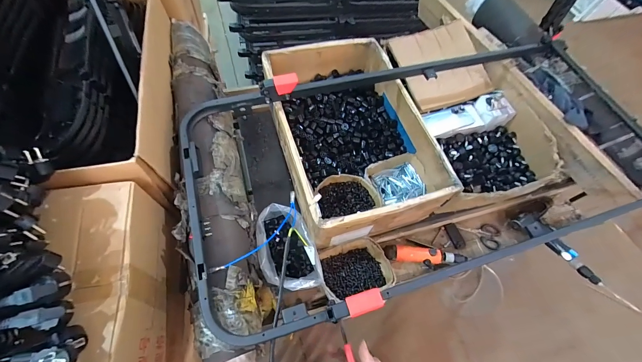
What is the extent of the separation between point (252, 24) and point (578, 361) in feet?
6.396

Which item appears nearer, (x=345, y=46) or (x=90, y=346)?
(x=90, y=346)

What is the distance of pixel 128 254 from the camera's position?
440 millimetres

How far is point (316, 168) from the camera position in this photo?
2.568 feet

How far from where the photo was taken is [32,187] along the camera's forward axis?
41.0cm

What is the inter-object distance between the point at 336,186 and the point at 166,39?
584 mm

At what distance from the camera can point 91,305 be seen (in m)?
0.408

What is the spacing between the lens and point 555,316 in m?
1.105

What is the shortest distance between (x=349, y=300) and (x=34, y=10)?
2.721 ft

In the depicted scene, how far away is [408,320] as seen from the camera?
4.195ft

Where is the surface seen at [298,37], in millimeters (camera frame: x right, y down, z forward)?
(-116, -729, 1430)

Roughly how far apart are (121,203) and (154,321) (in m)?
0.210

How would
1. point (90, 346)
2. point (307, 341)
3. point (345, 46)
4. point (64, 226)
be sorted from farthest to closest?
point (307, 341) → point (345, 46) → point (64, 226) → point (90, 346)

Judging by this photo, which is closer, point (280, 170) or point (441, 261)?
point (441, 261)

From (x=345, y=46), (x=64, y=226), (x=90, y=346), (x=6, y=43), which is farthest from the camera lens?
(x=345, y=46)

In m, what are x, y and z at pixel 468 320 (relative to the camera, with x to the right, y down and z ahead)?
(0.715, 0.678, 1.361)

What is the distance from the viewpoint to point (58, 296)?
0.353 metres

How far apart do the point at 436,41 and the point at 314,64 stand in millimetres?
405

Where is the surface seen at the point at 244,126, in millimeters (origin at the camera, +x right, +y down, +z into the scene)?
(-238, -168, 870)

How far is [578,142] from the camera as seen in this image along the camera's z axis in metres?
0.722

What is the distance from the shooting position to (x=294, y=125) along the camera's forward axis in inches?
32.26

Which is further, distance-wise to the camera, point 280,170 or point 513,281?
point 513,281

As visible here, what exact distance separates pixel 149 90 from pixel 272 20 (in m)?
0.978
